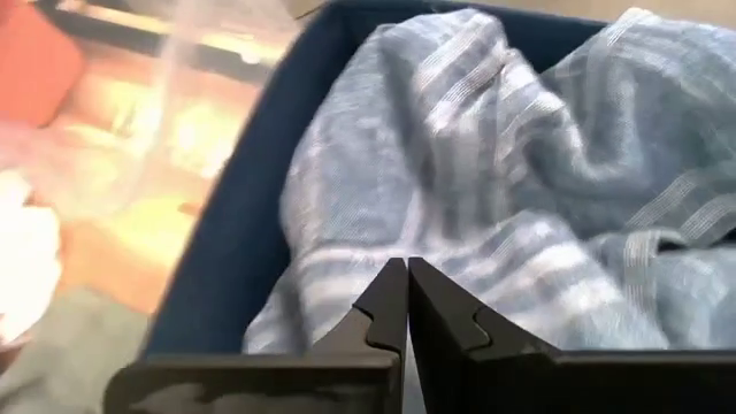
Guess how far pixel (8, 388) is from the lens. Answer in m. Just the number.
0.331
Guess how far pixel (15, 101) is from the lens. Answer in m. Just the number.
0.386
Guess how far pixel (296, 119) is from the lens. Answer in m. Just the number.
0.206
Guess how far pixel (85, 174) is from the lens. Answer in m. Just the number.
0.387
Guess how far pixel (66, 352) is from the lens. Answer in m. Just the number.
0.334
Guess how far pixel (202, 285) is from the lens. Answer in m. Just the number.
0.187
